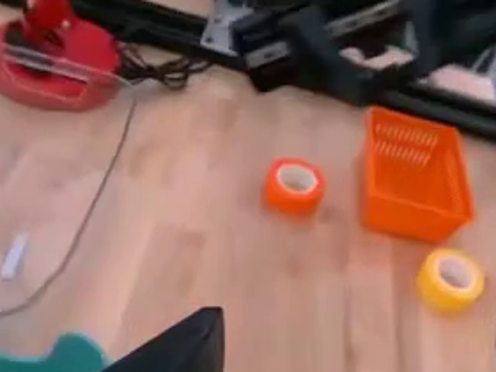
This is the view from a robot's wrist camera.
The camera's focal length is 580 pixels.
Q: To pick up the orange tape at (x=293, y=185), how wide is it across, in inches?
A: about 2.3 in
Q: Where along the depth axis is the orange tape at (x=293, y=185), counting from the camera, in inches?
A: about 23.4 in
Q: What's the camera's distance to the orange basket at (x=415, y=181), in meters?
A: about 0.679 m
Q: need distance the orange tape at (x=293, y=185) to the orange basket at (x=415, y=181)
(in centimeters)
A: about 16.6 cm
